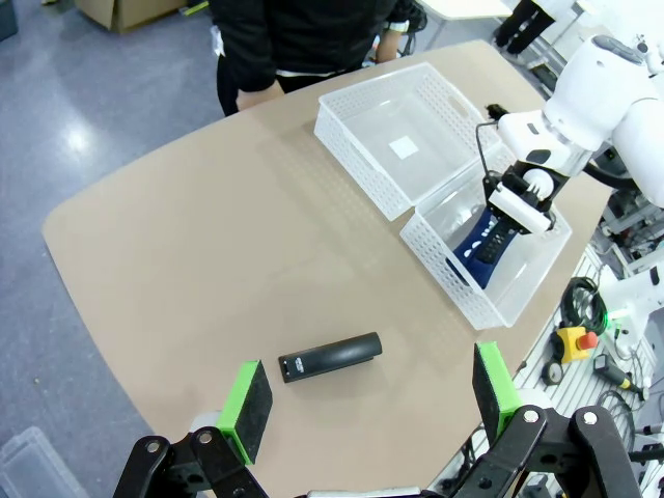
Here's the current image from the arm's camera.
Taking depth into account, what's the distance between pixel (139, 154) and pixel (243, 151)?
About 1.191m.
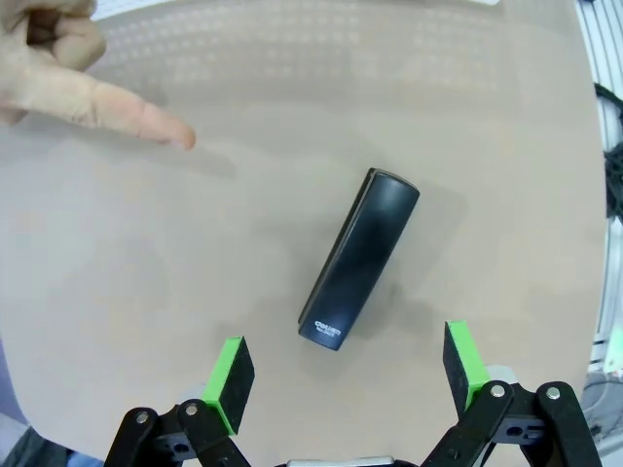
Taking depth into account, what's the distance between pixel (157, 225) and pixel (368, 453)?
About 0.250m.
